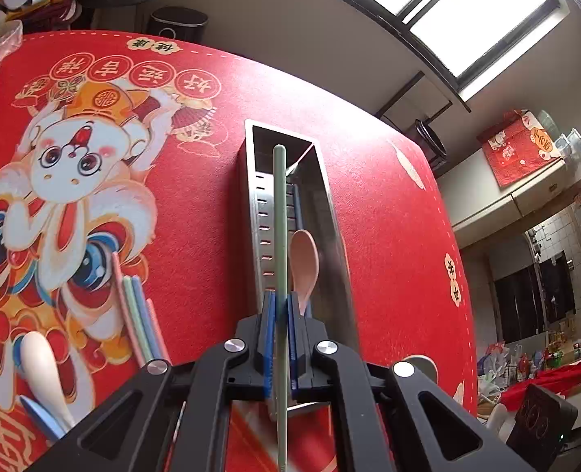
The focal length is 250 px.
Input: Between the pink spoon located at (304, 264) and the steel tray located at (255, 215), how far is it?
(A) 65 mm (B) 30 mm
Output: (A)
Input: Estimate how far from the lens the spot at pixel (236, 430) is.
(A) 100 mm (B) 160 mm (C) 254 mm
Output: (B)
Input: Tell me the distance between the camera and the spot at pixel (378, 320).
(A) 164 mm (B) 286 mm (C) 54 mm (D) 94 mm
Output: (B)
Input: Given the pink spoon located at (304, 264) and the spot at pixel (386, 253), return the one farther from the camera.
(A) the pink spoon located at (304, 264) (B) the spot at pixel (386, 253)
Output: (B)
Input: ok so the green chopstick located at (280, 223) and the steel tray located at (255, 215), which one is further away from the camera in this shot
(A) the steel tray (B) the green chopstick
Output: (A)
